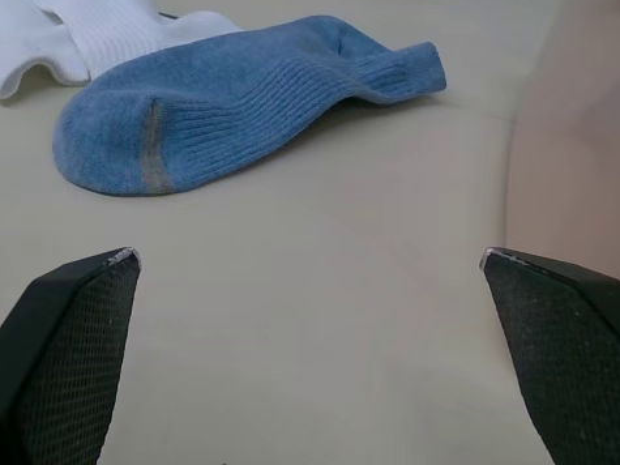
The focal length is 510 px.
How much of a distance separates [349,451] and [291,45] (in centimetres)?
20.2

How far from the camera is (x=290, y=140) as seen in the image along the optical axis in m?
0.23

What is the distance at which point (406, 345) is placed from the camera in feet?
0.51

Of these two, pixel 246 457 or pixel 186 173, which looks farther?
pixel 186 173

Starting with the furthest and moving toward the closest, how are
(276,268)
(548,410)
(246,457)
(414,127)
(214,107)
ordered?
(414,127), (214,107), (276,268), (246,457), (548,410)

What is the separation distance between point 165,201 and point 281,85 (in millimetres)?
82

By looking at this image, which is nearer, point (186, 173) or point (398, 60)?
point (186, 173)

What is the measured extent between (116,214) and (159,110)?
0.05m

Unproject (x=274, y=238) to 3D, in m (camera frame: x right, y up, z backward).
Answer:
(-0.013, -0.002, -0.180)

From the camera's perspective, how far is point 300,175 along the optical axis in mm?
209

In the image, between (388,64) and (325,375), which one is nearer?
(325,375)

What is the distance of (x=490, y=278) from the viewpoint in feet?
0.34

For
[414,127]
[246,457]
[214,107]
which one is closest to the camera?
[246,457]

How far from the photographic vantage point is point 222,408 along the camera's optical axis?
12.9 centimetres

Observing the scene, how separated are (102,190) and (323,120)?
110mm

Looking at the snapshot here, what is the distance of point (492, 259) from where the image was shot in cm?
10.3

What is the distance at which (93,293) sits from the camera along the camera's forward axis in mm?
75

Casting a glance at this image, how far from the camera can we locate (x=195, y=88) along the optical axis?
0.22m

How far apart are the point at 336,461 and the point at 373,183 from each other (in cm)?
11.8

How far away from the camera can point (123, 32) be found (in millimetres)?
245

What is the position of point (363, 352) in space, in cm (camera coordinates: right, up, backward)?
(1.5, -3.5, -15.1)

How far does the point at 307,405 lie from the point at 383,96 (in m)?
0.17

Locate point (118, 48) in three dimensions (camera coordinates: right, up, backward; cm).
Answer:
(-9.2, 8.8, -23.5)
